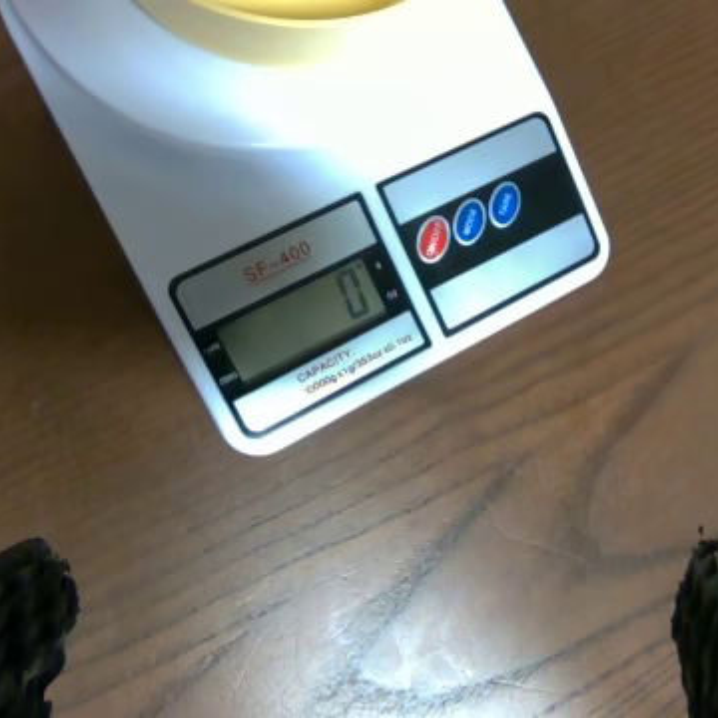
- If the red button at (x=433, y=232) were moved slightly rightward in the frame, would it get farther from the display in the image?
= yes
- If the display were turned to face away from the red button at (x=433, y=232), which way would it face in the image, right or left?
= left
